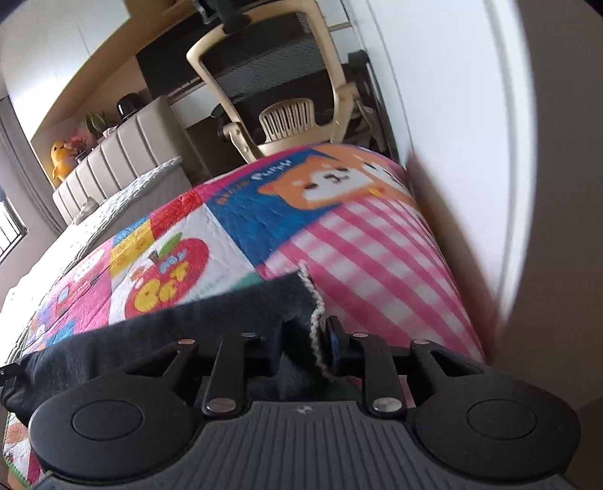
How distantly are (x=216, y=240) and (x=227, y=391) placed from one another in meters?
0.263

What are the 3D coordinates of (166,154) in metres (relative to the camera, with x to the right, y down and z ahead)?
(-0.694, -0.511, 1.210)

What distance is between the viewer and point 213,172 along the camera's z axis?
141.3 centimetres

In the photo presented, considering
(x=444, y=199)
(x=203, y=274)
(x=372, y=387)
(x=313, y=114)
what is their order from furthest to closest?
1. (x=313, y=114)
2. (x=444, y=199)
3. (x=203, y=274)
4. (x=372, y=387)

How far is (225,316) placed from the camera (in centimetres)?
16.2

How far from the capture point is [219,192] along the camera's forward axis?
0.389 meters

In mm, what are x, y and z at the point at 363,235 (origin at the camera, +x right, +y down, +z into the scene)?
(46, -18, 224)

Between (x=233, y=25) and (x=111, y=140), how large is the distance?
1069mm

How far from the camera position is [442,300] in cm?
17.1

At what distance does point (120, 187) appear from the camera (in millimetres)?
1364

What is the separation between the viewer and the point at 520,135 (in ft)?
0.283

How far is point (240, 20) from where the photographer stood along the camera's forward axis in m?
0.565

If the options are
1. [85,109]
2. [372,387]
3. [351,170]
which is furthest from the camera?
[85,109]

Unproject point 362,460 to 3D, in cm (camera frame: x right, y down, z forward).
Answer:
(1.0, 3.7, 4.1)

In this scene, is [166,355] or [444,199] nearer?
[166,355]

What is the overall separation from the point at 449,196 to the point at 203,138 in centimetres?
138.1

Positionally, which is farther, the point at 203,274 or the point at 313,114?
the point at 313,114

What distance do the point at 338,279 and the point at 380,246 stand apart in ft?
0.153

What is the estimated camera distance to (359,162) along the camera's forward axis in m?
0.392

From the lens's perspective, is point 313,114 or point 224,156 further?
point 224,156

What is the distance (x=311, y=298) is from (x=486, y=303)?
15.2cm

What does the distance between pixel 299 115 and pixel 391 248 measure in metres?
0.782

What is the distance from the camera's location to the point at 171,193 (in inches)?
44.65
